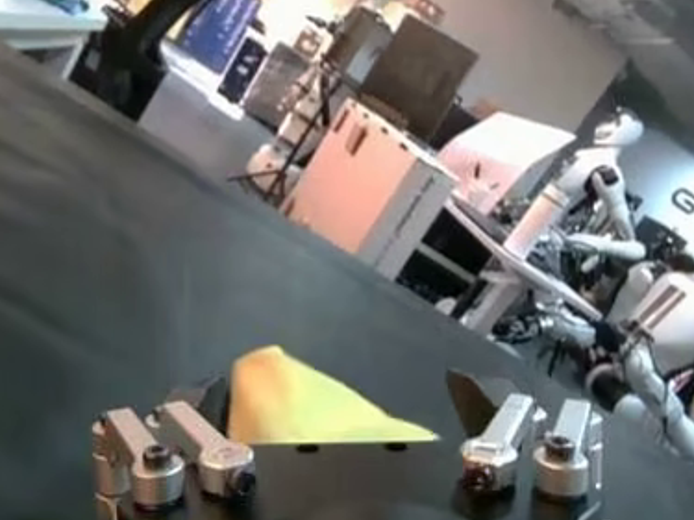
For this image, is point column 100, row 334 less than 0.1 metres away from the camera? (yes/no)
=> No
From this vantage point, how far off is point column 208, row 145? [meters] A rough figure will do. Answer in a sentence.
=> In this image, the depth of point column 208, row 145 is roughly 4.2 metres.
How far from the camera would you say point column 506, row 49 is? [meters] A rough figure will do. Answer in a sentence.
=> Point column 506, row 49 sits 7.0 metres from the camera.
